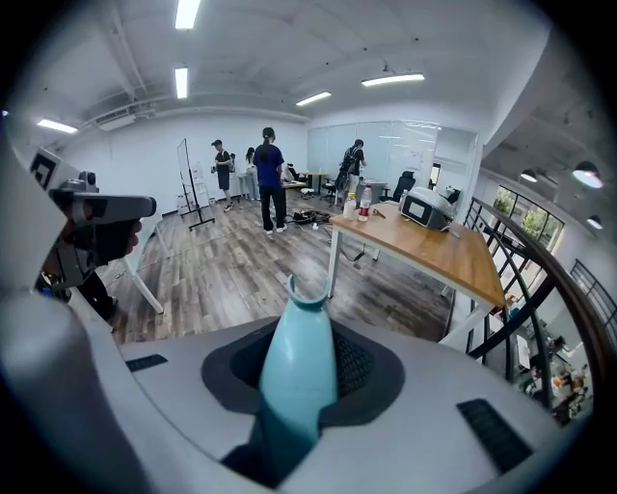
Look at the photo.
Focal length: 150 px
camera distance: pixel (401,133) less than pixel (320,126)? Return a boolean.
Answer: True
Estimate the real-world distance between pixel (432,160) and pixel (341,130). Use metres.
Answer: 2.87
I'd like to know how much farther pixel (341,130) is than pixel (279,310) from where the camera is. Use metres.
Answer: 2.72
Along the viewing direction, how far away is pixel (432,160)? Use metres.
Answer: 2.49
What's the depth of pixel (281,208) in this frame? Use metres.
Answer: 2.27
